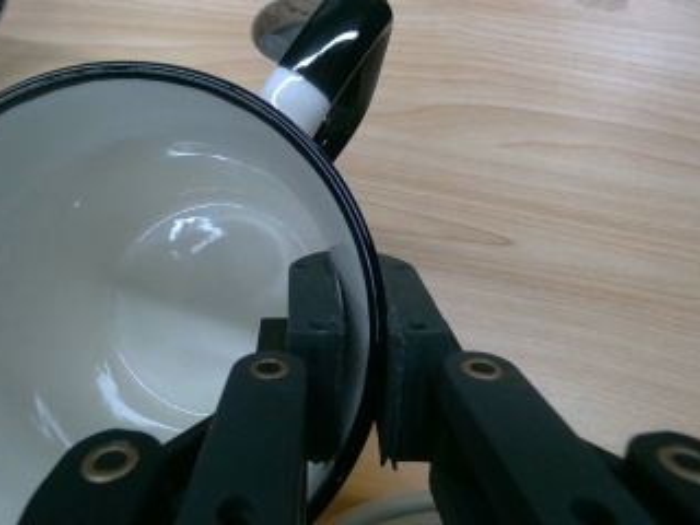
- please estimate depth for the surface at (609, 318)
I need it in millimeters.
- Roughly 187mm.
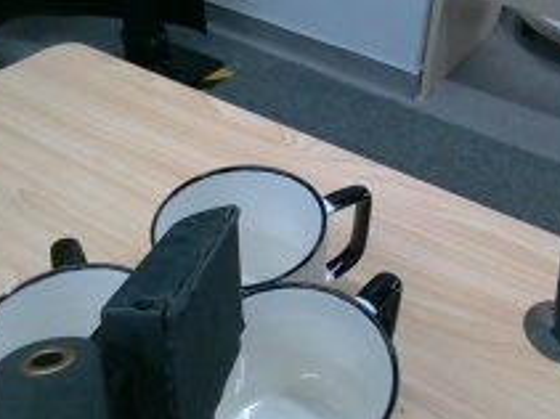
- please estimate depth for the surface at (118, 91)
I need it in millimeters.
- Roughly 561mm.
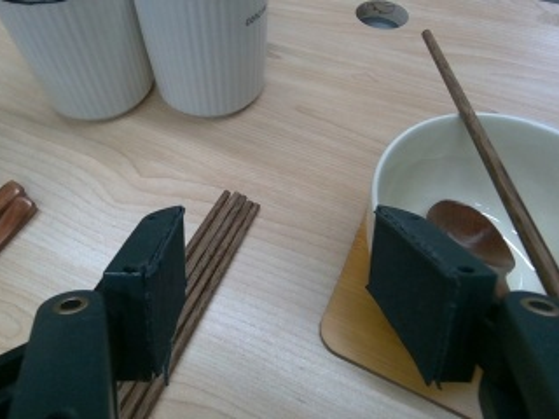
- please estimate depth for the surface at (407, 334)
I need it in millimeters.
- Roughly 86mm.
